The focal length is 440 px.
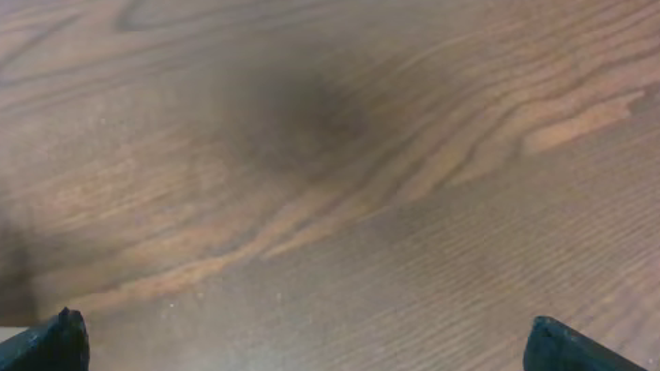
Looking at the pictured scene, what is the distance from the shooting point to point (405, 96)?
0.38 meters

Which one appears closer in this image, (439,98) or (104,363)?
(104,363)

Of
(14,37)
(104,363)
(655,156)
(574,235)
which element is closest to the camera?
(104,363)

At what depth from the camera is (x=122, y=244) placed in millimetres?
339

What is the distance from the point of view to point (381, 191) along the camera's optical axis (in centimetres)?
35.4

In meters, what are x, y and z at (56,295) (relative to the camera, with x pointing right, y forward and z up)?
(-0.210, 0.326, -0.084)

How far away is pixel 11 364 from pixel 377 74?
356mm

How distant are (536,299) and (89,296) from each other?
33.4 cm

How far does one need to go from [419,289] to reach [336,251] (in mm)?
67

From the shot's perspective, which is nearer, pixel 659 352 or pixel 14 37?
pixel 659 352

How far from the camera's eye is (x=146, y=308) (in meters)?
0.32

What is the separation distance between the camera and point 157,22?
406 mm

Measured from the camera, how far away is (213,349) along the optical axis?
0.32 m

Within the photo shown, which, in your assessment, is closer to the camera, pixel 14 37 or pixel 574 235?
pixel 574 235

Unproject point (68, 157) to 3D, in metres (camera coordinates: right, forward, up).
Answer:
(-0.222, 0.362, 0.024)

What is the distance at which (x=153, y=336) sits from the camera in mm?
317

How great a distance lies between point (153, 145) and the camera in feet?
1.20

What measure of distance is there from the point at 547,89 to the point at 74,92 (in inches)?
16.28

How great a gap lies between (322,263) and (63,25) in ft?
1.09

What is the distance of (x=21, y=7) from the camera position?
0.41 meters

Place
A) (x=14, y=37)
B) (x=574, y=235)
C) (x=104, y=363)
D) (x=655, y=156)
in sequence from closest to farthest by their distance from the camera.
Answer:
(x=104, y=363) → (x=574, y=235) → (x=655, y=156) → (x=14, y=37)

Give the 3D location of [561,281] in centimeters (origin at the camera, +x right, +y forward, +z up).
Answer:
(17.0, 33.3, -7.1)

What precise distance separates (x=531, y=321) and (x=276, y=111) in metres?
0.26
